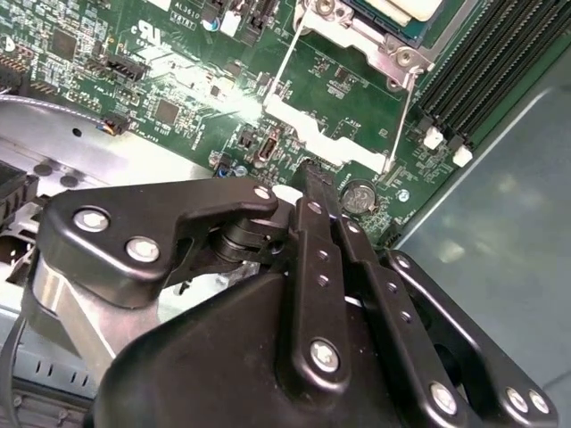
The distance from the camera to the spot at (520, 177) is 17 centimetres.
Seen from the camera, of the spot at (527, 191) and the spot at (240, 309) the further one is the spot at (527, 191).
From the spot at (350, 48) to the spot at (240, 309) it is 15 centimetres.
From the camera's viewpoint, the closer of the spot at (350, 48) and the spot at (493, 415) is the spot at (493, 415).
